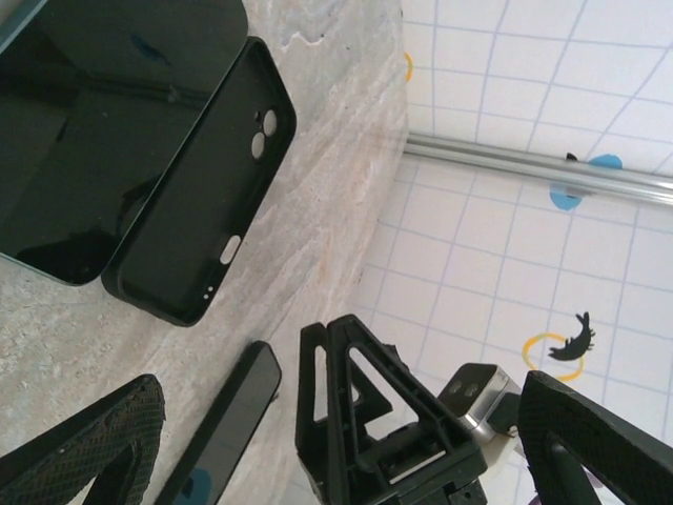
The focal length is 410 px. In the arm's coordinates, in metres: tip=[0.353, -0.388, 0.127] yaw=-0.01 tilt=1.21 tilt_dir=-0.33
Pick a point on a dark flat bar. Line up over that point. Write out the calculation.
Dark flat bar: at (221, 431)
Where the gripper would land: (4, 270)
Offset right in the picture ≈ 0.037 m
Offset up in the picture ≈ -0.198 m
Picture right, in the arm's axes = (cos(yaw), sin(yaw)) = (cos(-0.01), sin(-0.01)) = (1.000, -0.010)
Picture up, in the arm's axes = (-sin(yaw), cos(yaw)) = (0.010, 1.000)
Move = offset right × picture right + offset up × picture up = 0.037 × (1.000, -0.010) + (-0.198) × (0.010, 1.000) = (0.035, -0.198) m
New position = tip + move = (0.353, -0.388) + (0.035, -0.198) = (0.388, -0.586) m
Length of the move = √(0.035² + (-0.198)²) = 0.201 m
Lined up already (within 0.02 m)? 0.201 ≥ 0.02, so no
